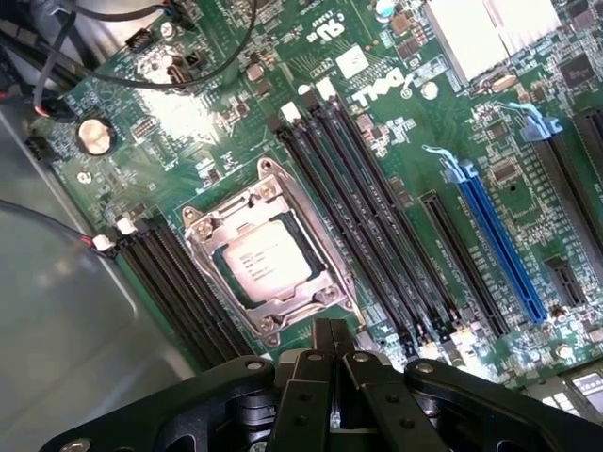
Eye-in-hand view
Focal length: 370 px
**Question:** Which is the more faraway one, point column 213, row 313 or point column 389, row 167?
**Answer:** Between point column 213, row 313 and point column 389, row 167, the object deeper in the scene is point column 213, row 313.

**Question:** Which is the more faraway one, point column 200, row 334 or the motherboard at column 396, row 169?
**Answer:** Between point column 200, row 334 and the motherboard at column 396, row 169, the object deeper in the scene is point column 200, row 334.

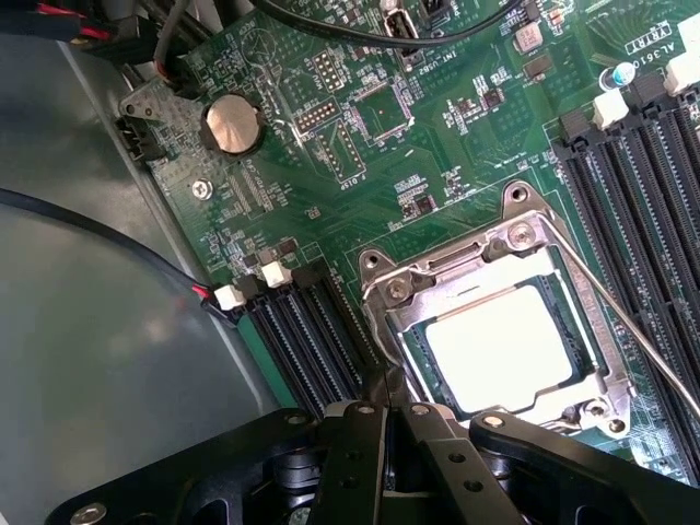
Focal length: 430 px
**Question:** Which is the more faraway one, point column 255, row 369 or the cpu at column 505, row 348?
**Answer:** Between point column 255, row 369 and the cpu at column 505, row 348, the object deeper in the scene is point column 255, row 369.

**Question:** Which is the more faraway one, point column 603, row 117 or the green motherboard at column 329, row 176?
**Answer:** Between point column 603, row 117 and the green motherboard at column 329, row 176, the object deeper in the scene is the green motherboard at column 329, row 176.

